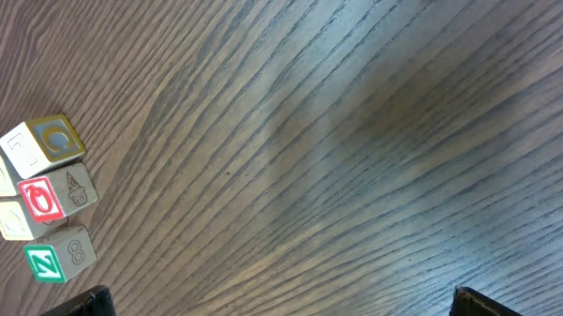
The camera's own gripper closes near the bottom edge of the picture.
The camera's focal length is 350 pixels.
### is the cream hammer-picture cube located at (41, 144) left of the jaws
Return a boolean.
True

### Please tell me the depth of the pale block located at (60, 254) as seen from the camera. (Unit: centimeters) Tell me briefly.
Depth: 24.9 centimeters.

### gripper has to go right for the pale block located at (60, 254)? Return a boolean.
False

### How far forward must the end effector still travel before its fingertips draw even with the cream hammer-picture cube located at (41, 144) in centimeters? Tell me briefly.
Roughly 12.9 centimeters ahead of the tips.

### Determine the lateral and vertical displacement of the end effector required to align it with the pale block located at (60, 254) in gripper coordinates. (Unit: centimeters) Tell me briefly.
Move 15.9 centimeters left and 8.2 centimeters down.

